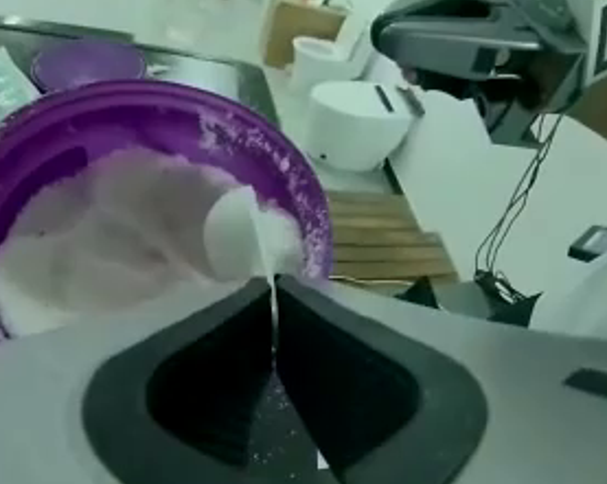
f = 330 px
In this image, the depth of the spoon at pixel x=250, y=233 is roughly 14 centimeters.
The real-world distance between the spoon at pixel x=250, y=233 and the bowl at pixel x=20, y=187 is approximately 13 centimeters.
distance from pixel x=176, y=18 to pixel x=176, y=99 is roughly 351 centimeters
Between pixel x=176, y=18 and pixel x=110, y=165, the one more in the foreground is pixel x=110, y=165.
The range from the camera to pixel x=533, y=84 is 19 centimeters.
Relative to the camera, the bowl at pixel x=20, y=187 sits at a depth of 14 centimeters.
